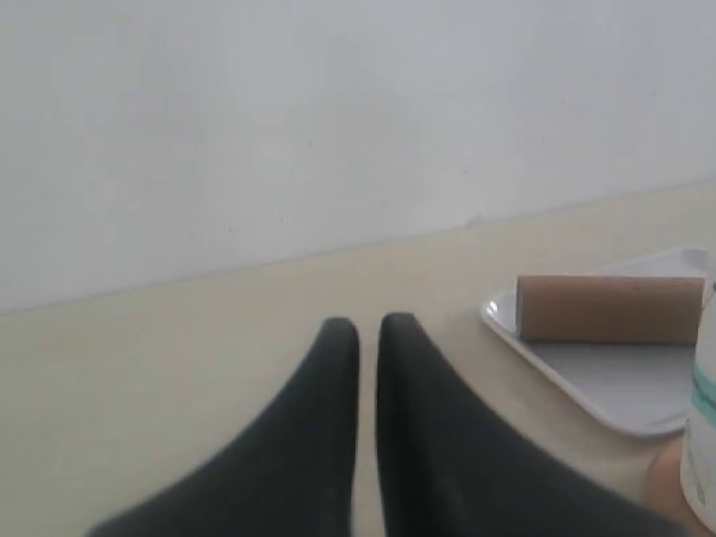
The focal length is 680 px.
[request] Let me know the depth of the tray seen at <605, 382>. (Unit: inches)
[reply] 19.3 inches
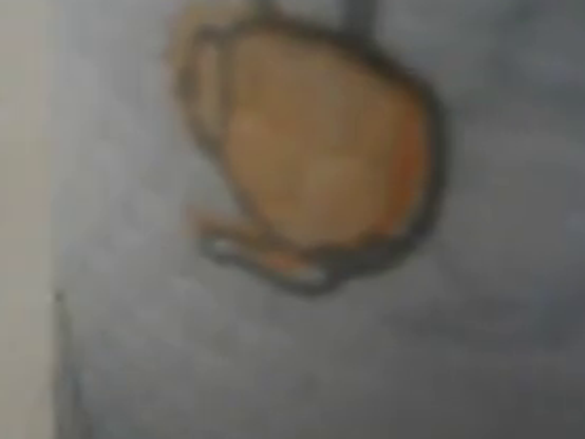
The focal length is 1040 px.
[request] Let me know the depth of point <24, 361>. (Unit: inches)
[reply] 12.6 inches
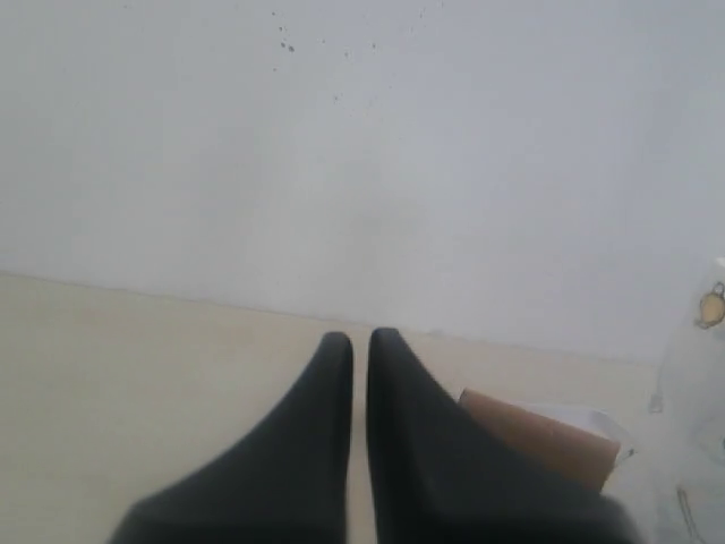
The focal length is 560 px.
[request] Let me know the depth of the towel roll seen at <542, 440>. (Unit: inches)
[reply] 20.3 inches
